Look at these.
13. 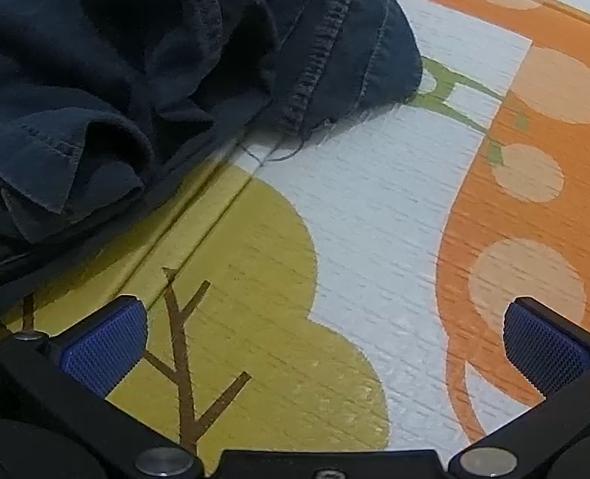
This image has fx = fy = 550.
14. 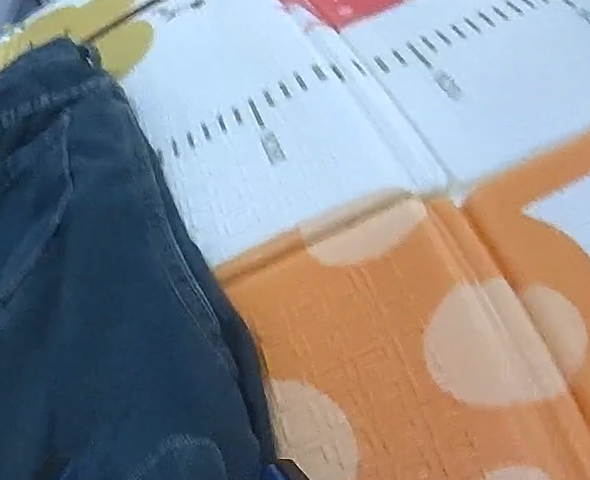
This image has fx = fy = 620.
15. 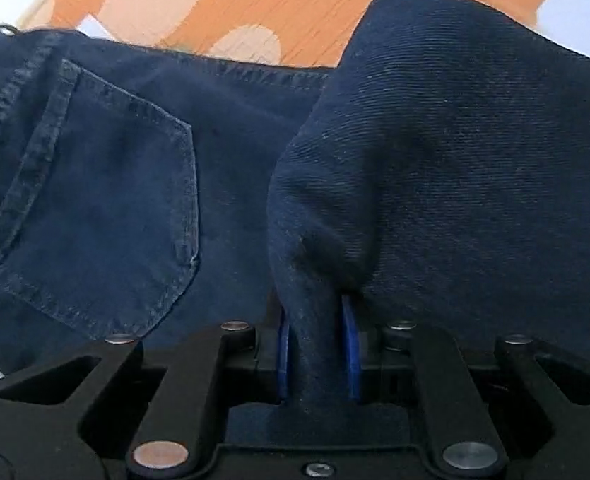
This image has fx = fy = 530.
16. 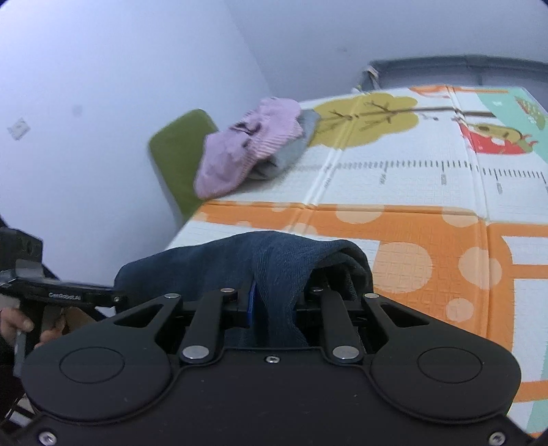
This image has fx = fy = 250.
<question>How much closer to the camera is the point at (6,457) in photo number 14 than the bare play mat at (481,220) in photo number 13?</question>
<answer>10 cm</answer>
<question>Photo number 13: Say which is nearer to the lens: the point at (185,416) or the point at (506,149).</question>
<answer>the point at (185,416)</answer>
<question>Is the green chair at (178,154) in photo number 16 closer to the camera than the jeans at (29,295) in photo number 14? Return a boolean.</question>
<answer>false</answer>
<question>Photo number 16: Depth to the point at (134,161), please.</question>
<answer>approximately 115 cm</answer>
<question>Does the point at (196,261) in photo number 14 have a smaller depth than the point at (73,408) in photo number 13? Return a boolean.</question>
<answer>false</answer>
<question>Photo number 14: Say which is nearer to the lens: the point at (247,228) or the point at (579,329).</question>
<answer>the point at (579,329)</answer>
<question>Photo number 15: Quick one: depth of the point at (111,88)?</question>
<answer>approximately 27 cm</answer>
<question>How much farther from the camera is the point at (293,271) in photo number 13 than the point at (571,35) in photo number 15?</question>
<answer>9 cm</answer>
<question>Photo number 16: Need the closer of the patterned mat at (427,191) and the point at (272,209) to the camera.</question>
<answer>the patterned mat at (427,191)</answer>
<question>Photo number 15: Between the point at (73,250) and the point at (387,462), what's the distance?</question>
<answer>approximately 24 cm</answer>
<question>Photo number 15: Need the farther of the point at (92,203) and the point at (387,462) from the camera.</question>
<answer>the point at (92,203)</answer>
